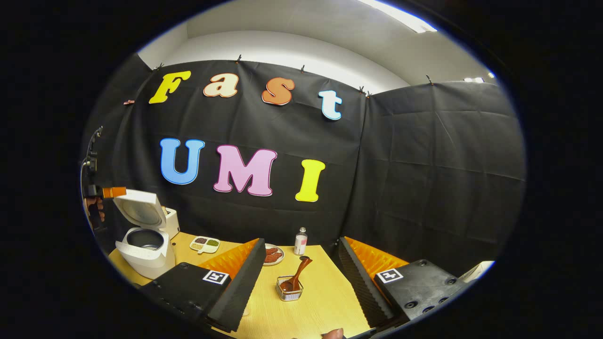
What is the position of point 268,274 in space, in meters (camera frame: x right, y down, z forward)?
(-0.146, 0.502, 0.499)

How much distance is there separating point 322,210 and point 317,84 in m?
1.046

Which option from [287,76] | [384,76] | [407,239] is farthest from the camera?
[384,76]

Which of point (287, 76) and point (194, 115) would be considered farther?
point (287, 76)

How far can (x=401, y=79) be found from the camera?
1388 mm

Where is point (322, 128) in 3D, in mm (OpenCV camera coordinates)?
(141, -339, 965)

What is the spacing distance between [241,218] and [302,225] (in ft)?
1.299

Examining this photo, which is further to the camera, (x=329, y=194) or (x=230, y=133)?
(x=329, y=194)

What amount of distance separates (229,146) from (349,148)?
80.1cm

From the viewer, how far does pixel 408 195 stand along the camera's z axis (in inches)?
26.76

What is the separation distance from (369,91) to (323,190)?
117.9 cm

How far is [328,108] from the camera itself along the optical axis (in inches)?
37.96

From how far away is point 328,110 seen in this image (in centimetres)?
96.3

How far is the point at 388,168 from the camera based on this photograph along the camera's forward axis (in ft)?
2.711

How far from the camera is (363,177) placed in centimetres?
98.5

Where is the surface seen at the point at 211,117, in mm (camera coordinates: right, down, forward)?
(-548, -383, 731)

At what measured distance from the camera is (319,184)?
3.173ft

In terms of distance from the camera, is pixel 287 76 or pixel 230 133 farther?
pixel 287 76

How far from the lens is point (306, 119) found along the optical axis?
924mm

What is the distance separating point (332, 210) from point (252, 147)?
70.5 centimetres

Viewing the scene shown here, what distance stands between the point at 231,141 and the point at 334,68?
117.8 centimetres

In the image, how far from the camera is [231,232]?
817mm

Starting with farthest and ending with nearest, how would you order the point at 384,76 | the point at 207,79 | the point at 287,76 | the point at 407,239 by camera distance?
the point at 384,76 > the point at 287,76 > the point at 207,79 > the point at 407,239
